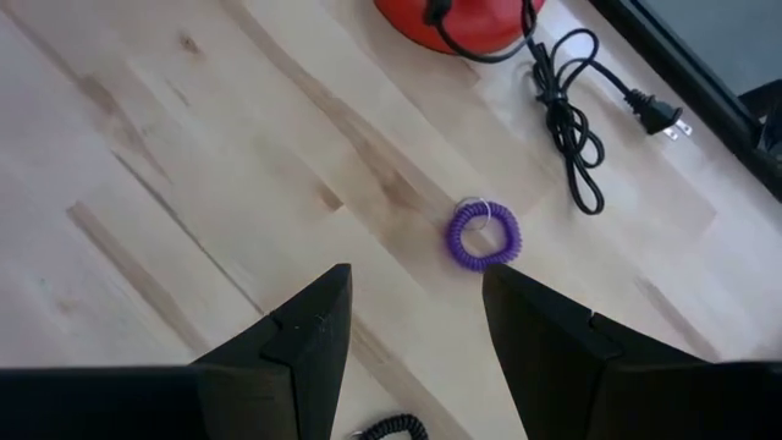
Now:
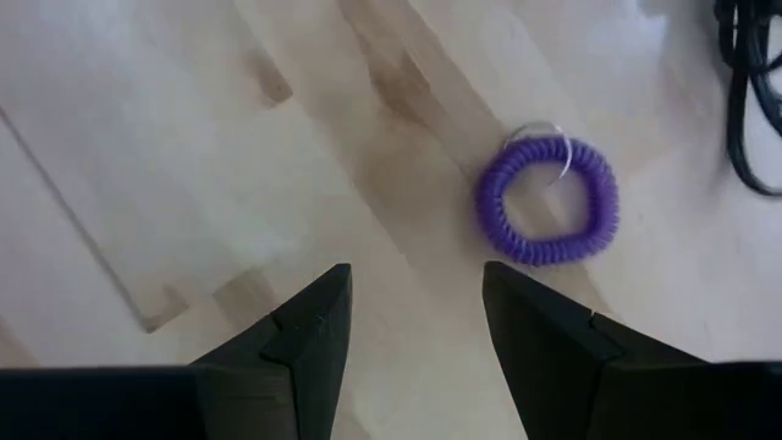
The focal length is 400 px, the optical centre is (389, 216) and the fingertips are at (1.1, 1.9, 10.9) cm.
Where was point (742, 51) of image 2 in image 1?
[565, 144]
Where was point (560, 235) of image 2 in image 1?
[493, 253]
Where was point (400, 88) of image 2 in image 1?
[396, 190]
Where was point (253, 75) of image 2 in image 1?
[320, 197]
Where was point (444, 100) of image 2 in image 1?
[420, 192]
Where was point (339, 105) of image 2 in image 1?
[366, 205]
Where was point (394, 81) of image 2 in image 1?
[392, 187]
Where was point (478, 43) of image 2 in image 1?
[432, 159]
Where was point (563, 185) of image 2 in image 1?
[491, 227]
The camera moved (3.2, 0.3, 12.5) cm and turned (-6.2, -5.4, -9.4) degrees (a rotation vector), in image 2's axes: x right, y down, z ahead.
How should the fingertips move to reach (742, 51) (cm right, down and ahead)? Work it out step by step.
In image 1: (565, 144)
Lens distortion: small
Corrected for the turn = (565, 144) rotated by (6.2, 5.4, 9.4) degrees = (631, 129)
Disparity in x = 631 - 742 = -111 px
Pixels from centre = 631 - 389 = 242 px
Depth = (focal length · move right - pixels from centre · move ahead) / disparity = (400 · 3.2 - 242 · 12.5) / (-111) = (1280 - 3025) / (-111) = -1745 / (-111) = 15.7 cm
Right of the camera ≈ 14.0 cm
Down from the camera ≈ -6.6 cm
Offset = (right, down, depth) - fingertips = (14.0, -6.6, 15.7) - (1.1, 1.9, 10.9) = (12.9, -8.5, 4.8) cm
Between the fingers? no
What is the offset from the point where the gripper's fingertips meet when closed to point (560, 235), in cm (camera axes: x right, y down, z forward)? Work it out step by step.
In image 1: (493, 253)
Lens distortion: small
Corrected for the turn = (493, 253) rotated by (6.2, 5.4, 9.4) degrees = (529, 230)
Disparity in x = 529 - 560 = -31 px
Pixels from centre = 529 - 389 = 140 px
Depth = (focal length · move right - pixels from centre · move ahead) / disparity = (400 · 3.2 - 140 · 12.5) / (-31) = (1280 - 1750) / (-31) = -470 / (-31) = 15.2 cm
Right of the camera = (x - centre x) · depth / focal length = (560 - 389) · 15.2 / 400 = 6.5 cm
Down from the camera = (y - centre y) · depth / focal length = (235 - 216) · 15.2 / 400 = 0.7 cm
Offset = (right, down, depth) - fingertips = (6.5, 0.7, 15.2) - (1.1, 1.9, 10.9) = (5.4, -1.2, 4.3) cm
Between the fingers? no
